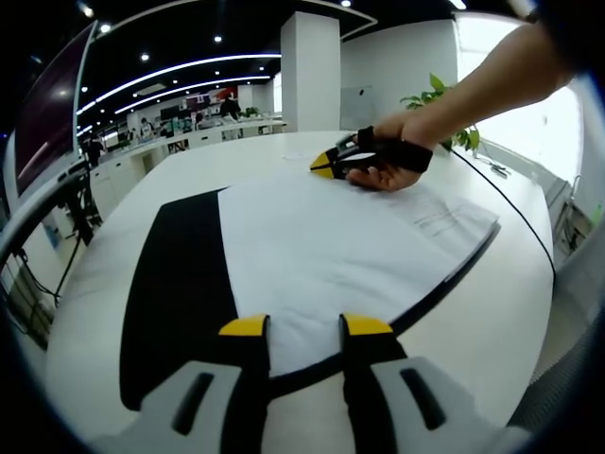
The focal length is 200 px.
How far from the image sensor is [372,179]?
25.8 cm

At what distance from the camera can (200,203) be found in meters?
0.280

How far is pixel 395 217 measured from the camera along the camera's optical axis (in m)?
0.217

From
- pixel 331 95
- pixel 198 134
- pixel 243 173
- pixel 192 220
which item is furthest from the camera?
pixel 331 95

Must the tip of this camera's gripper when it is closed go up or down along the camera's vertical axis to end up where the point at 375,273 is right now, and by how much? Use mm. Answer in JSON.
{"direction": "up", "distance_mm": 21}

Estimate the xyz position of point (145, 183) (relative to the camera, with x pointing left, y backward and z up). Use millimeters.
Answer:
(452, -419, 121)

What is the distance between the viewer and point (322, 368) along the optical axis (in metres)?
0.094

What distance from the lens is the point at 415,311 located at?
0.399 ft

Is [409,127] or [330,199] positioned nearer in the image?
[409,127]

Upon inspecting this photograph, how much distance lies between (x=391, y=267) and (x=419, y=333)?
0.203 ft

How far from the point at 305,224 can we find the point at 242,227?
0.072 m

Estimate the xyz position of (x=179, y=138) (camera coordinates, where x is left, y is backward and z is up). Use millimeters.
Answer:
(1538, -1906, 1080)

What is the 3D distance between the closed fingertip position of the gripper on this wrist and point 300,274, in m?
0.045

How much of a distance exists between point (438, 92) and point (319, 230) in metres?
0.921

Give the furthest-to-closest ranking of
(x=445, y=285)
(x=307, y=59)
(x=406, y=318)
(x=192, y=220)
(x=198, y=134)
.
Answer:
(x=307, y=59)
(x=198, y=134)
(x=192, y=220)
(x=445, y=285)
(x=406, y=318)

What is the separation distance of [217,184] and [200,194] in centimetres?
4.4

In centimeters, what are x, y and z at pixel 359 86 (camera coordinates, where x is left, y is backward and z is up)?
(-98.0, -280.1, 249.6)

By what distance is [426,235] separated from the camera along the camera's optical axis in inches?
7.20

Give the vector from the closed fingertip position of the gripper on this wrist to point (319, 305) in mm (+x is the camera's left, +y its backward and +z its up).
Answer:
(-6, -14, 4)

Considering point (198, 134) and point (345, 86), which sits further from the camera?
point (345, 86)

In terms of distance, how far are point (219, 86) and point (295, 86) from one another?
186.20 inches

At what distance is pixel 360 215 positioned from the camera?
225mm

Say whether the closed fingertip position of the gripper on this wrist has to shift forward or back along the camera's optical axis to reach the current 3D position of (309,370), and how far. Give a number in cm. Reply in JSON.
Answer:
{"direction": "back", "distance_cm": 2.2}

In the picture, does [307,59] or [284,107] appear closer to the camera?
[307,59]

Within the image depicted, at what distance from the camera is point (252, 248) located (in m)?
0.186

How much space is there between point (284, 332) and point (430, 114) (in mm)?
264

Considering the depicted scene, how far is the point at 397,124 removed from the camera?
8.21 inches
